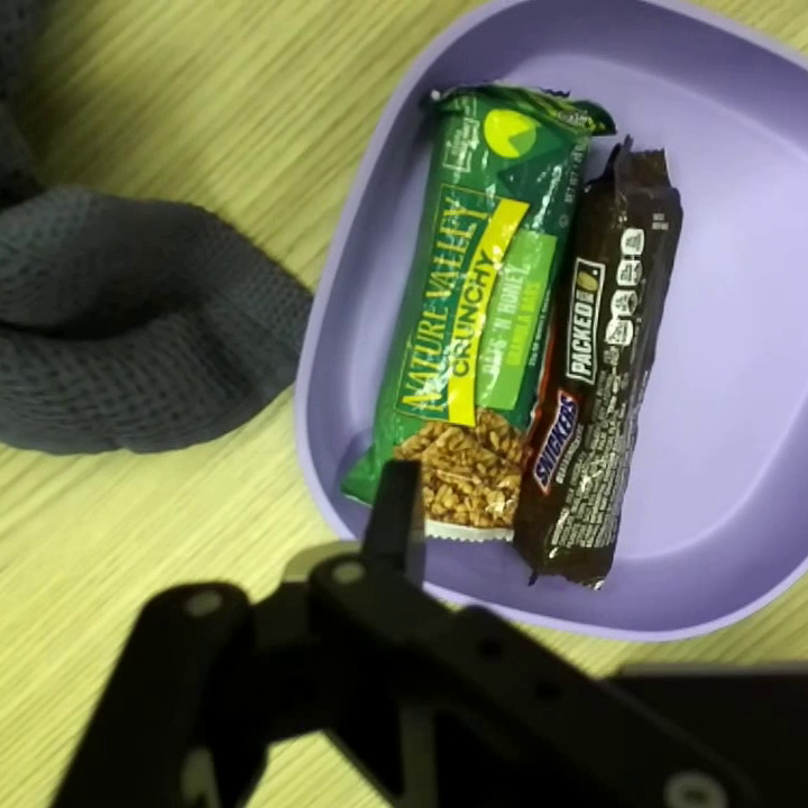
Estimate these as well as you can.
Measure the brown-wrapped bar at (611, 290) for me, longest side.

132 millimetres.

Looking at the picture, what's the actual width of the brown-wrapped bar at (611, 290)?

31 millimetres.

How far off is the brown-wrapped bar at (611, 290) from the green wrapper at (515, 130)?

51 millimetres.

